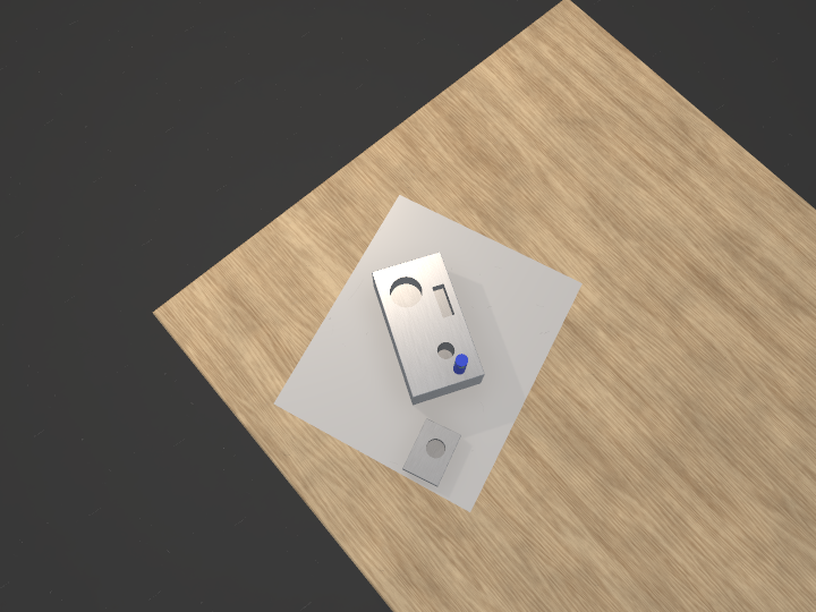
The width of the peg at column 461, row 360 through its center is 1.4cm.
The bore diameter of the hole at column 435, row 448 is 2.3cm.
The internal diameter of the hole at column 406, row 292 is 3.9cm.
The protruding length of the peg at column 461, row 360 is 4.1cm.
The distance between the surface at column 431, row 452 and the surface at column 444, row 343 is 13.0cm.
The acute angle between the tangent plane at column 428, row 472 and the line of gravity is 89°.
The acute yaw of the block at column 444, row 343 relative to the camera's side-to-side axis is 72°.
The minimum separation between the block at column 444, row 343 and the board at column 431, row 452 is 2.2cm.
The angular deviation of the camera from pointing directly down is 18°.
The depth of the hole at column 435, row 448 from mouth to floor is 1.1cm.
